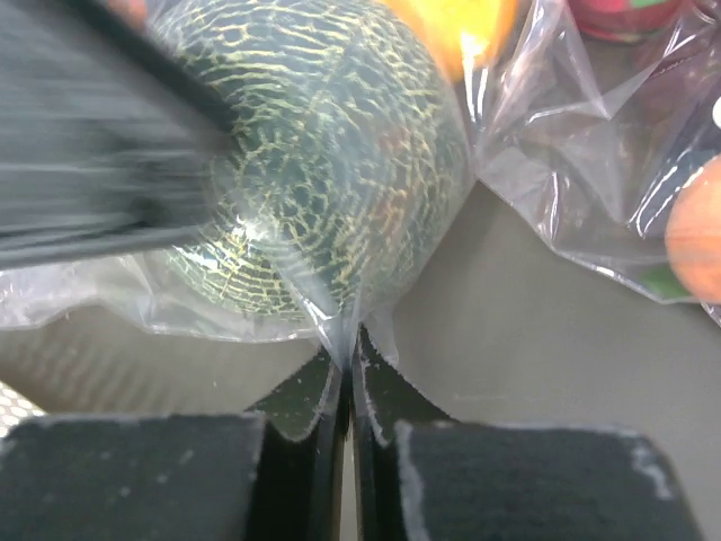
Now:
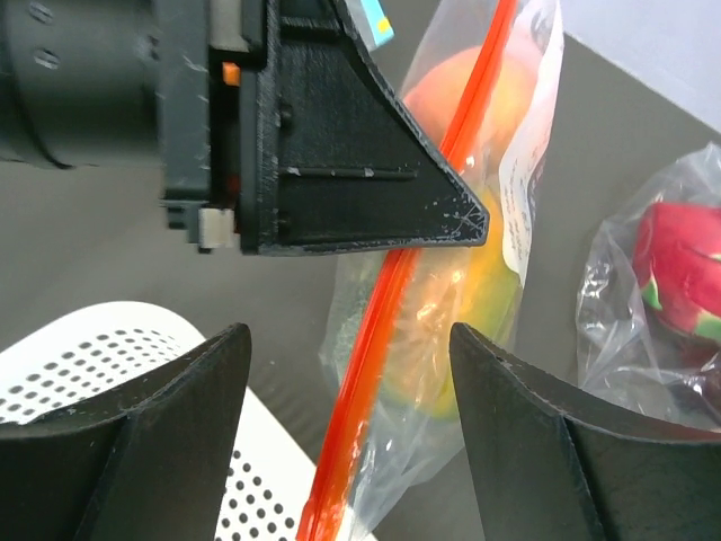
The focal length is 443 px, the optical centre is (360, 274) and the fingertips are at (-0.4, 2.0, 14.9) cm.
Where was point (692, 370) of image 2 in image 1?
[648, 70]
